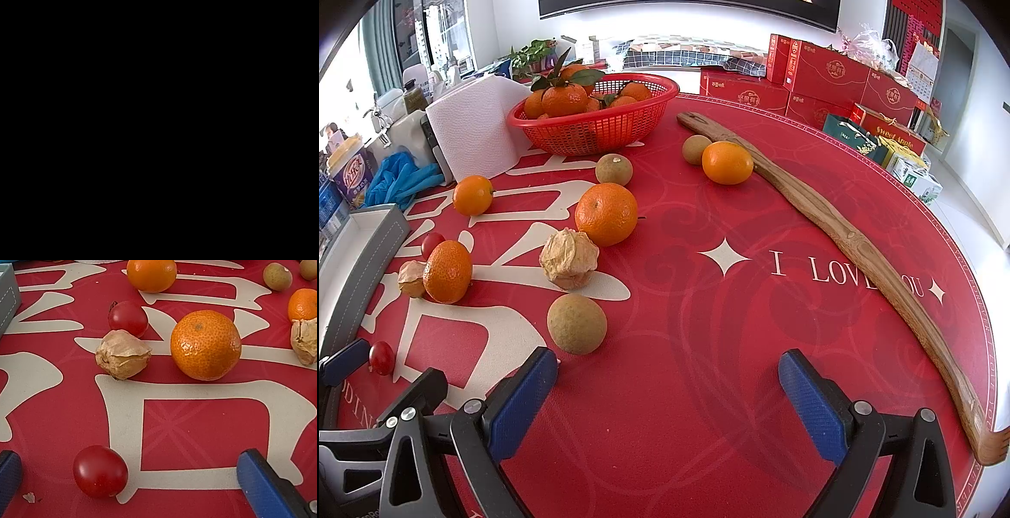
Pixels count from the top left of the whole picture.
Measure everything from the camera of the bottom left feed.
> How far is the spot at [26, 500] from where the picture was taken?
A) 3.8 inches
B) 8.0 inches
A
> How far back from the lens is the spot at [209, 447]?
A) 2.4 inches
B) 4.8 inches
B
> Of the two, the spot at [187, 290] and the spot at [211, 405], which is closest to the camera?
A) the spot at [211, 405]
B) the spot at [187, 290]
A
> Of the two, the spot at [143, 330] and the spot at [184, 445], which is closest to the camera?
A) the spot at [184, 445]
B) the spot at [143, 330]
A
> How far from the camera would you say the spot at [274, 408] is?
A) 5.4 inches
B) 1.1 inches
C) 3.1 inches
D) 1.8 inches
A
